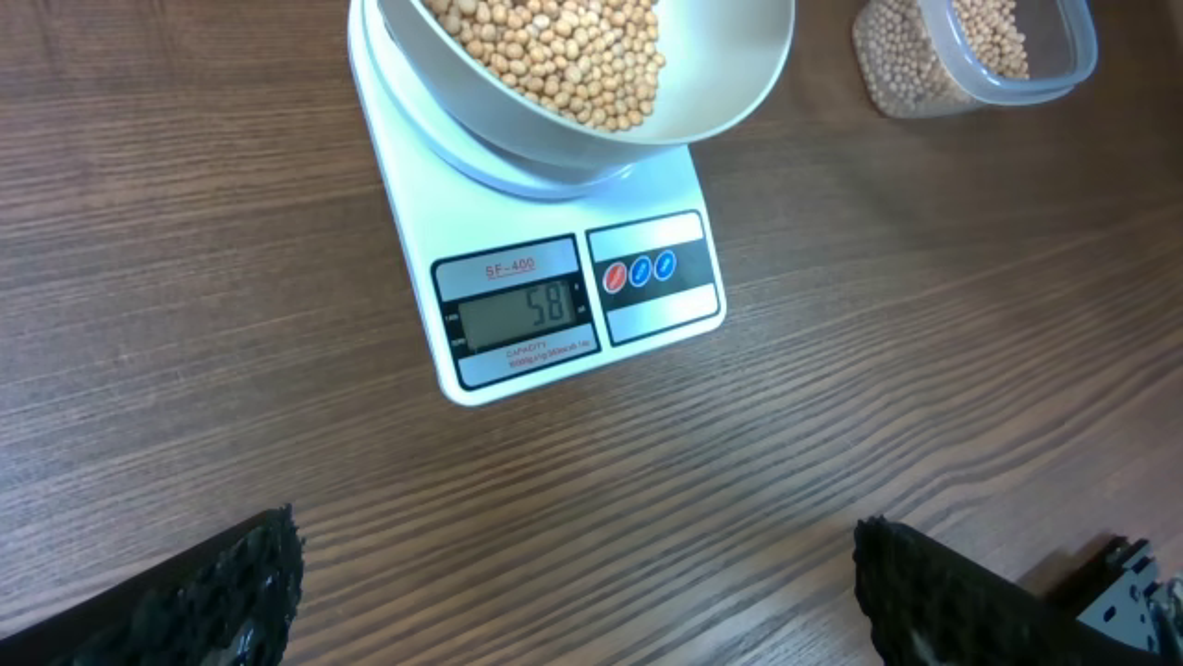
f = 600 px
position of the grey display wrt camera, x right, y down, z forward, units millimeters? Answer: (-34, -8, 259)
